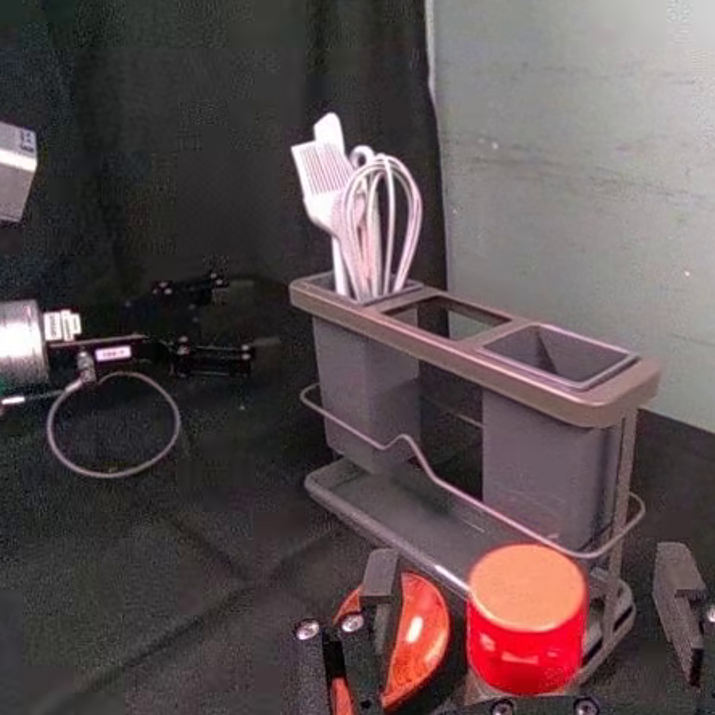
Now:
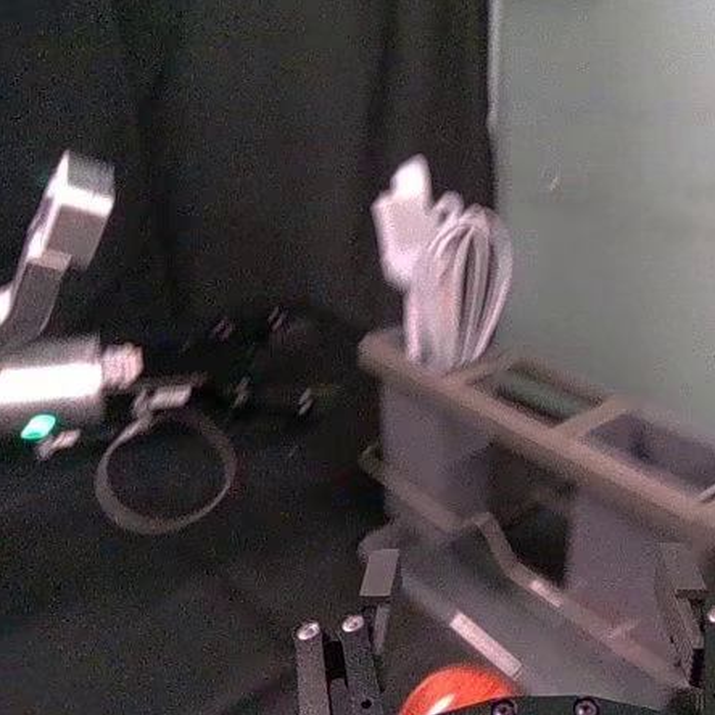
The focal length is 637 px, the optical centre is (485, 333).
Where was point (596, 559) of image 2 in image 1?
[507, 456]
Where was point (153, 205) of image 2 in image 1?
[91, 180]
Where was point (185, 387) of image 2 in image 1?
[127, 344]
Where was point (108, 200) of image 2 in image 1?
[32, 158]
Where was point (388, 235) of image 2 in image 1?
[306, 180]
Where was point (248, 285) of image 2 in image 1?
[194, 259]
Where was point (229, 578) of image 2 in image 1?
[178, 517]
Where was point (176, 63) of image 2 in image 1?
[104, 35]
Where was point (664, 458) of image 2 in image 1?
[566, 363]
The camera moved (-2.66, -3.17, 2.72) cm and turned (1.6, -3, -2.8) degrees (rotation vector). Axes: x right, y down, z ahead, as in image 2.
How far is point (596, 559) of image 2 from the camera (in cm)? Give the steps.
Match in image 1: (507, 456)
Lens distortion: small
With the camera's turn undone = (507, 456) rotated by (-1.6, 3, 2.8) degrees = (534, 477)
Parallax in y = 477 - 559 = -82 px
Pixels from centre = 477 - 333 = 144 px
Depth = (focal length * move down - pixels from centre * move ahead) / parallax = (637 * (-3.17) - 144 * 2.72) / (-82) = (-2019.29 - 391.68) / (-82) = -2410.97 / (-82) = 29.4 cm
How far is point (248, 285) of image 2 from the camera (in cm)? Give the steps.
Match in image 1: (194, 259)
Lens distortion: small
With the camera's turn undone = (194, 259) rotated by (-1.6, 3, 2.8) degrees = (238, 265)
Parallax in y = 265 - 285 = -20 px
Pixels from centre = 265 - 333 = -68 px
Depth = (focal length * move down - pixels from centre * move ahead) / parallax = (637 * (-3.17) - (-68) * 2.72) / (-20) = (-2019.29 - (-184.96)) / (-20) = -1834.33 / (-20) = 91.7 cm
